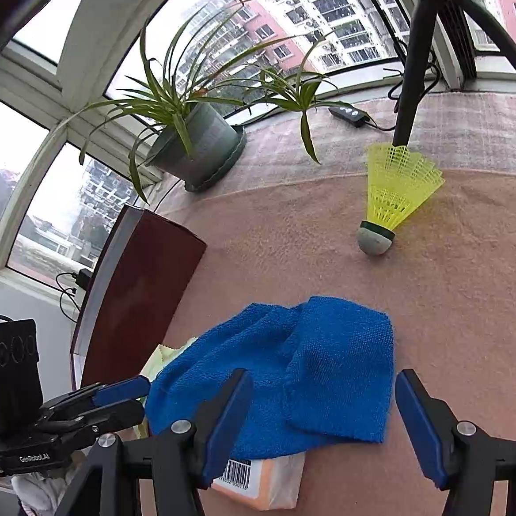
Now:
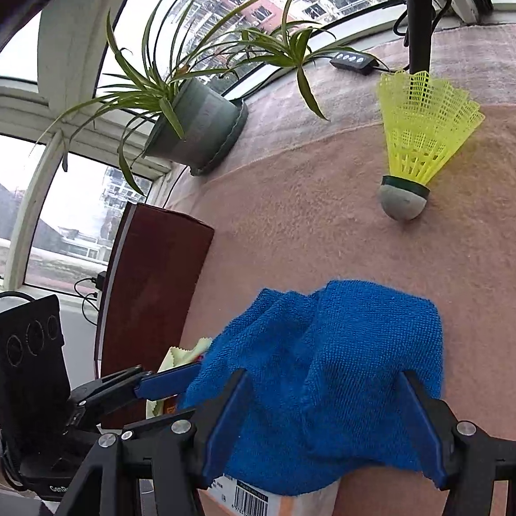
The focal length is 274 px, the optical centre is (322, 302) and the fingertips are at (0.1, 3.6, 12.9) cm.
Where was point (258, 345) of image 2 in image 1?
[248, 346]
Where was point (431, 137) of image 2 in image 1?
[401, 195]
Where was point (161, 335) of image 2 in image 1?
[144, 334]
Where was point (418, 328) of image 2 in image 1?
[376, 333]
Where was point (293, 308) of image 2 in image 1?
[279, 318]
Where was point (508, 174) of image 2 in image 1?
[456, 225]
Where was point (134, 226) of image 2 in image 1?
[137, 230]
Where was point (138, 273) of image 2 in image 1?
[131, 275]
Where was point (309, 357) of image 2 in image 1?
[291, 353]
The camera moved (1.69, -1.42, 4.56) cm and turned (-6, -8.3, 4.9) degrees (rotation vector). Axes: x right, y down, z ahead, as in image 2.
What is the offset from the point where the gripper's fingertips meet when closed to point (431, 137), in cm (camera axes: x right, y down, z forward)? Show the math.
Match in image 1: (401, 195)
Lens distortion: too large to triangulate
Estimated depth ≈ 11.1 cm
Right of the camera ≈ 5.5 cm
Down from the camera ≈ -8.3 cm
Offset = (right, down, depth) − fingertips = (5.5, -8.3, 11.1) − (0.1, 3.6, 12.9) = (5.4, -11.9, -1.8) cm
If I closed now, would that point be between the fingertips? no
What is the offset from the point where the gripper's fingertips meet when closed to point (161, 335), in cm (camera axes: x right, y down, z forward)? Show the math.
Match in image 1: (144, 334)
Lens distortion: too large to triangulate
Estimated depth ≈ 29.6 cm
Right of the camera ≈ -20.2 cm
Down from the camera ≈ 4.2 cm
Offset = (right, down, depth) − fingertips = (-20.2, 4.2, 29.6) − (0.1, 3.6, 12.9) = (-20.3, 0.6, 16.7) cm
If I closed now, would that point be between the fingertips? no
